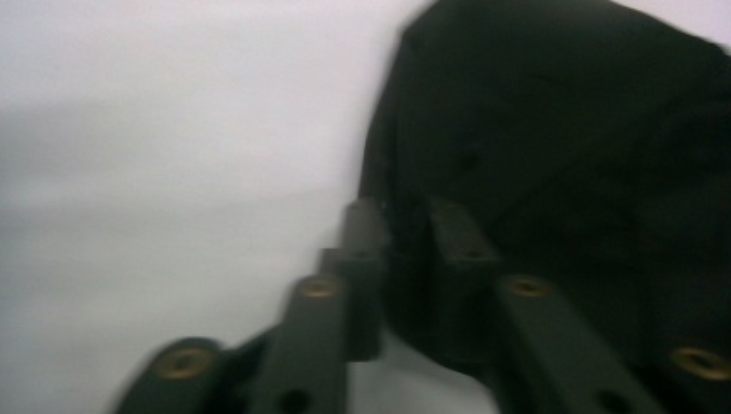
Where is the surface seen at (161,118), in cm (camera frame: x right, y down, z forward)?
(-5.8, -2.5, 10.6)

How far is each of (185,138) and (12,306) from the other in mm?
55

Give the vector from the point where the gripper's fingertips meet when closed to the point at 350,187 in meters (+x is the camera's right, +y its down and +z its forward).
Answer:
(-0.014, -0.014, 0.002)

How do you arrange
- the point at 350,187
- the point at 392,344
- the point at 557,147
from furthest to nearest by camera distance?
the point at 557,147 → the point at 350,187 → the point at 392,344

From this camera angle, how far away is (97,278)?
90 millimetres

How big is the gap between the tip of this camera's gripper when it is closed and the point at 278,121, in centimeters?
5.0

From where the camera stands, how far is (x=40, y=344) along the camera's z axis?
0.084m

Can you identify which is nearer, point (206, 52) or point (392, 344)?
point (392, 344)

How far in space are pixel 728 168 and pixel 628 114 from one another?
1.97 inches

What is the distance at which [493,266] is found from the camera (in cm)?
7.5

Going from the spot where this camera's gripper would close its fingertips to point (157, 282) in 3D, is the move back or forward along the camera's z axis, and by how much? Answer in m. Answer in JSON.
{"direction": "back", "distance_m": 0.020}

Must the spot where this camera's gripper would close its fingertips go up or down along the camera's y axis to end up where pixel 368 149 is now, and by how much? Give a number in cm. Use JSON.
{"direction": "up", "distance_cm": 2.5}

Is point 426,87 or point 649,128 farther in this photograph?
point 649,128

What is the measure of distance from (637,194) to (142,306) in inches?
6.96

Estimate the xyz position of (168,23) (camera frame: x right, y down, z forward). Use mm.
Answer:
(-61, -57, 115)

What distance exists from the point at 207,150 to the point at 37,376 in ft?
0.213

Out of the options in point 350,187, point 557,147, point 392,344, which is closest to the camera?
point 392,344

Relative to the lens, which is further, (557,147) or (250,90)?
(557,147)

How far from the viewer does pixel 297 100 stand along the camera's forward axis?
119 millimetres

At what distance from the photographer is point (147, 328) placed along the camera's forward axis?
9.0cm

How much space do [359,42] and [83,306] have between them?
0.114 metres

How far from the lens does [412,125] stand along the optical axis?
4.74 inches

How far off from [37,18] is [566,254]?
178mm

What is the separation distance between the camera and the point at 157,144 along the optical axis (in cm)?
10.4

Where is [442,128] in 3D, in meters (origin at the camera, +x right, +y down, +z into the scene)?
(0.026, -0.027, 0.129)

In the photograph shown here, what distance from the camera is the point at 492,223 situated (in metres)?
0.126

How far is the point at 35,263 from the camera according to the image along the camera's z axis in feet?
0.288
